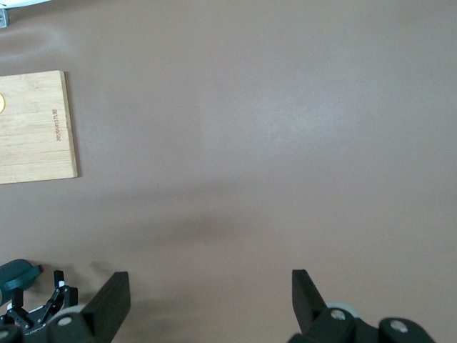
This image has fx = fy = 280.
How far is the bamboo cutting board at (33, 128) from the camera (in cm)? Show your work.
Physical span ~ 23.4 cm
Edge pixels: (29, 73), (38, 180)
Span in the image = sqrt((38 - 29)**2 + (180 - 73)**2) = 107 px
Depth = focal length * physical span / span in the image = 280 * 23.4 / 107 = 61.2 cm
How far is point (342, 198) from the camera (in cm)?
59.7
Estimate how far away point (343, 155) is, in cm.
58.7
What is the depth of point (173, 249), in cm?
63.5
